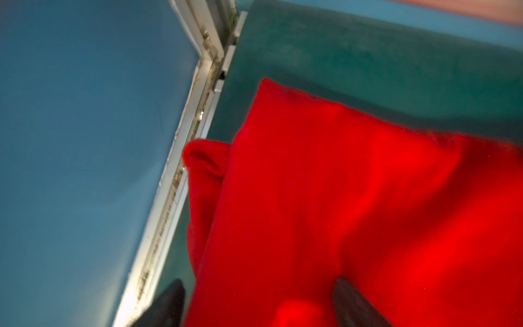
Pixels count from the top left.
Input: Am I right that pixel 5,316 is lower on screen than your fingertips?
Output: Yes
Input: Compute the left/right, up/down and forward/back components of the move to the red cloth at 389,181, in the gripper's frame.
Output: 78 millimeters to the right / 33 millimeters up / 31 millimeters forward
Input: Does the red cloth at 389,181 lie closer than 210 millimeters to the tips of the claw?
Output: Yes
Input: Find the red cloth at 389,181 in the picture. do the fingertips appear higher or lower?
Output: Lower
